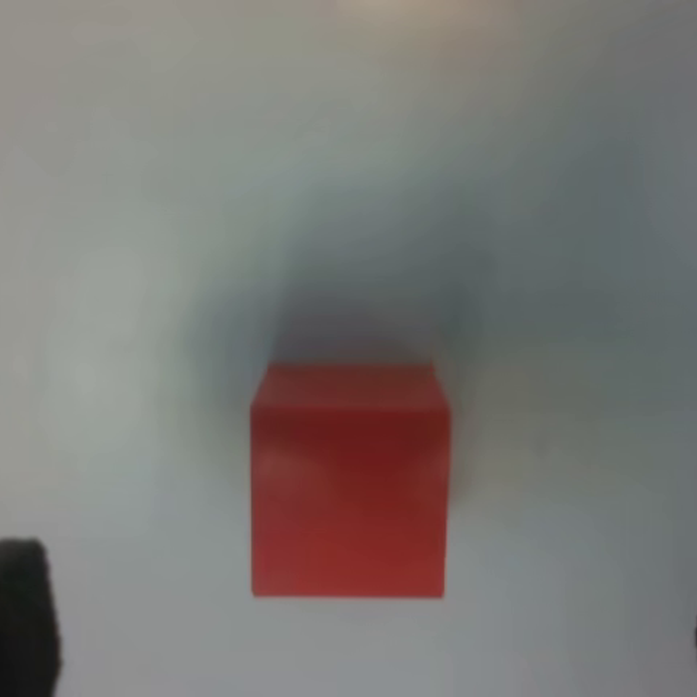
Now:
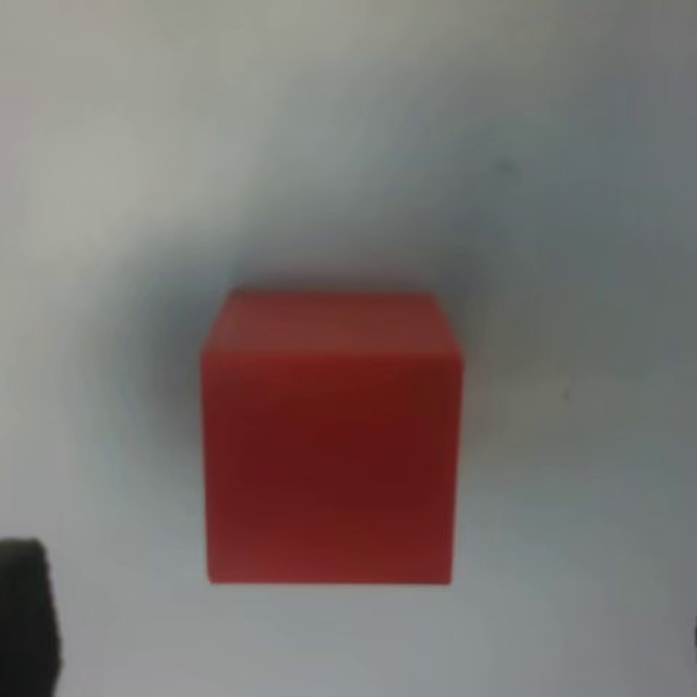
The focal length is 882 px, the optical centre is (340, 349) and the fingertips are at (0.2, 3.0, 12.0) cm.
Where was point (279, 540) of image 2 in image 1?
[308, 560]
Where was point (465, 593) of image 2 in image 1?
[459, 604]
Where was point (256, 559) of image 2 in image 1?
[289, 575]
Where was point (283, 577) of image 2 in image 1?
[310, 590]
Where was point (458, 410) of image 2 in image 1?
[447, 450]
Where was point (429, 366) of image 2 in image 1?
[426, 420]
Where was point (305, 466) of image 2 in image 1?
[329, 499]
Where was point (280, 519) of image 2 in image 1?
[309, 542]
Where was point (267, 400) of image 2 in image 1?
[300, 445]
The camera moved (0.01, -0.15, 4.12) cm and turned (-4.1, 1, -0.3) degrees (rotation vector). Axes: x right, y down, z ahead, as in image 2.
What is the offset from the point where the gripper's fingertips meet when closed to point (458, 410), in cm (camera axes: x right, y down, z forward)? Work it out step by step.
Same point in image 1: (447, 450)
Lens distortion: small
Without the rotation = (447, 450) rotated by (4.1, -1, 0.3) degrees = (430, 387)
Disparity in x = 430 - 458 = -28 px
Pixels from centre = 430 - 340 = 90 px
Depth = (focal length × move right - pixels from centre × move ahead) / disparity = (882 × 0.01 - 90 × 4.12) / (-28) = (8.82 - 370.8) / (-28) = -361.98 / (-28) = 12.9 cm
Right of the camera = (x - centre x) × depth / focal length = (458 - 340) × 12.9 / 882 = 1.7 cm
Down from the camera = (y - centre y) × depth / focal length = (410 - 349) × 12.9 / 882 = 0.9 cm
From the fingertips = (right, down, depth) - fingertips = (1.7, 0.9, 12.9) - (0.2, 3.0, 12.0) = (1.5, -2.1, 0.9) cm
Between the fingers? no
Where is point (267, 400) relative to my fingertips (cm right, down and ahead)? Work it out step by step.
Same point in image 1: (300, 445)
Lens distortion: small
Without the rotation = (300, 445) rotated by (4.1, -1, 0.3) degrees = (284, 381)
Disparity in y = 381 - 400 = -19 px
Pixels from centre = 381 - 349 = 32 px
Depth = (focal length × move down - pixels from centre × move ahead) / disparity = (882 × (-0.15) - 32 × 4.12) / (-19) = (-132.3 - 131.84) / (-19) = -264.14 / (-19) = 13.9 cm
Right of the camera = (x - centre x) × depth / focal length = (267 - 340) × 13.9 / 882 = -1.2 cm
Down from the camera = (y - centre y) × depth / focal length = (400 - 349) × 13.9 / 882 = 0.8 cm
From the fingertips = (right, down, depth) - fingertips = (-1.2, 0.8, 13.9) - (0.2, 3.0, 12.0) = (-1.4, -2.2, 1.9) cm
Between the fingers? no
